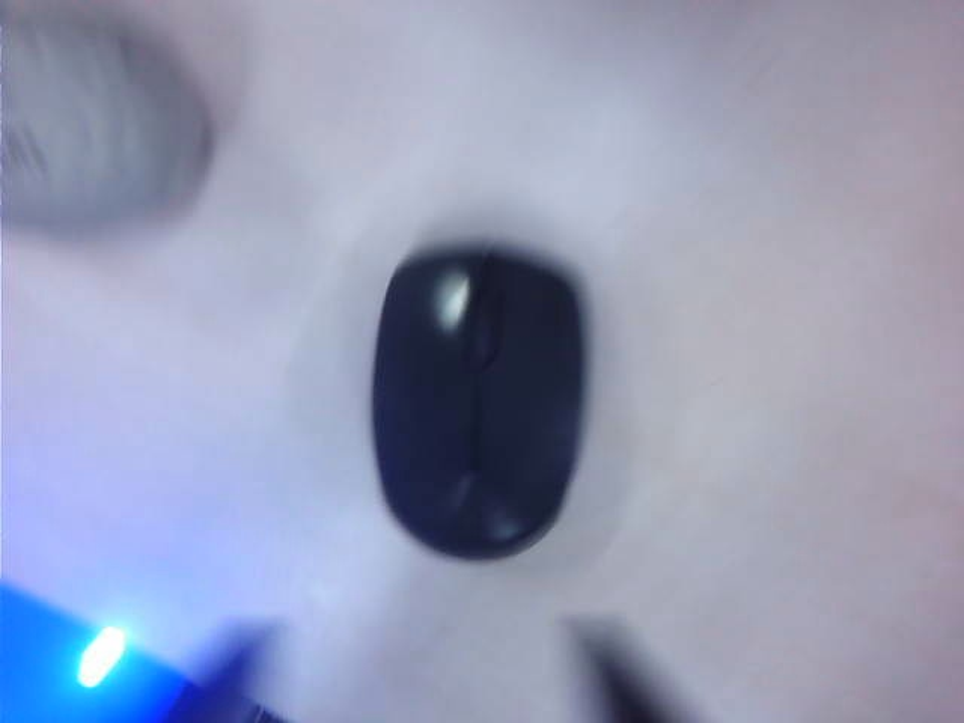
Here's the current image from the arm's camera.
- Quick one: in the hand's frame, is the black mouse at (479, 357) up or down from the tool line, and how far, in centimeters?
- Down by 2 cm
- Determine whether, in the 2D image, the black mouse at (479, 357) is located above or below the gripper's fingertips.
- Above
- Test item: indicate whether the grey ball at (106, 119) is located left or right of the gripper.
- Left
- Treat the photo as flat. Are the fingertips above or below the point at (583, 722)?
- Above
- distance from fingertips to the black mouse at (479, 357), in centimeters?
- Approximately 11 cm
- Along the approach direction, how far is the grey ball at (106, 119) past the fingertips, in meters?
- Approximately 0.11 m
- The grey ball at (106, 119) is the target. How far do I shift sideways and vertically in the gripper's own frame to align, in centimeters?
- Left by 9 cm, up by 4 cm
